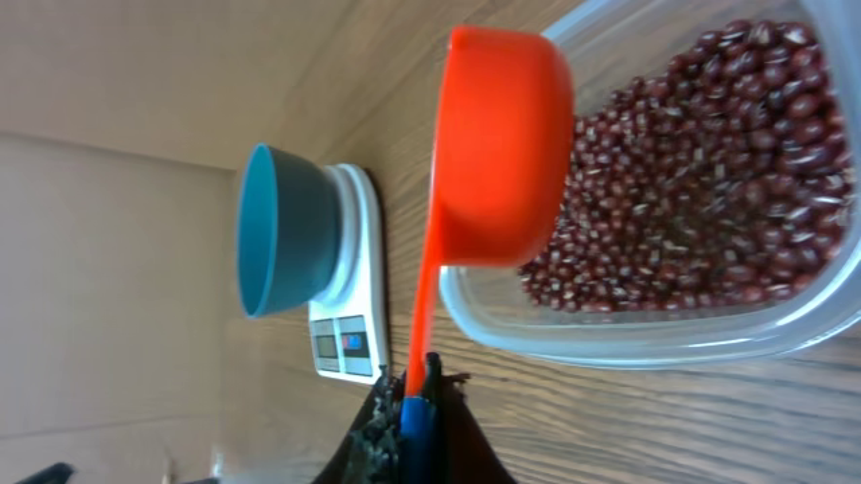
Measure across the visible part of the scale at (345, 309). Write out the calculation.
Physical size ≈ 21.2 cm
Opposite edges: (340, 164), (350, 380)
Apparent size = √((350 - 340)² + (380 - 164)²) = 216 px
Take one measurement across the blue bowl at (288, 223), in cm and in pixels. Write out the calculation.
Physical size ≈ 13.8 cm
Opposite edges: (287, 153), (287, 308)
Apparent size = 308 - 153 = 155 px
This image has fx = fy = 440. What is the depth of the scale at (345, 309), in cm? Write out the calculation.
Depth = focal length × physical size / apparent size = 440 × 21.2 / 216 = 43.2 cm
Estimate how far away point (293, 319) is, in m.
0.631
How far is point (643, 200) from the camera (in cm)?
17.5
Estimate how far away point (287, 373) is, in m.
0.637
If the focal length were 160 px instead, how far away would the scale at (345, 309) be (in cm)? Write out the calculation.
Depth = focal length × physical size / apparent size = 160 × 21.2 / 216 = 15.7 cm
